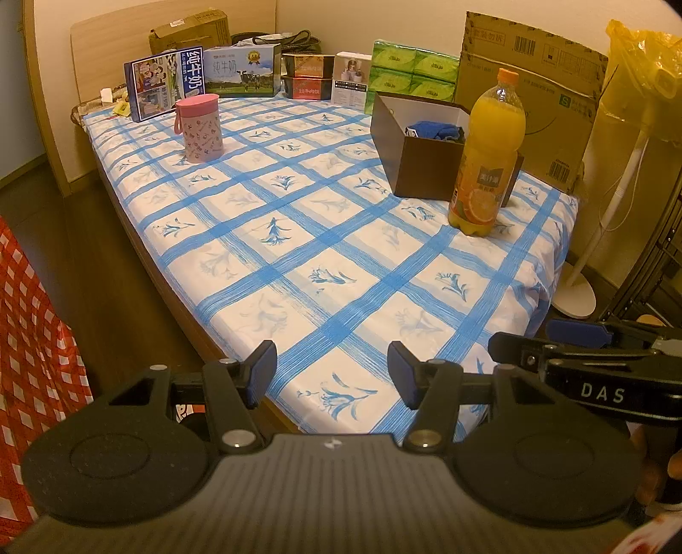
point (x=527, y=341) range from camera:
6 in
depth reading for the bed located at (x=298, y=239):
18 in
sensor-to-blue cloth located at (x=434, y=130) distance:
28 in
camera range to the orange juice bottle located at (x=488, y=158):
16 in
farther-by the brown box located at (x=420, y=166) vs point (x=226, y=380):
17 in
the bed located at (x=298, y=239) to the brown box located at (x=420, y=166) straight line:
10 in
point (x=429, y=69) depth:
30 in
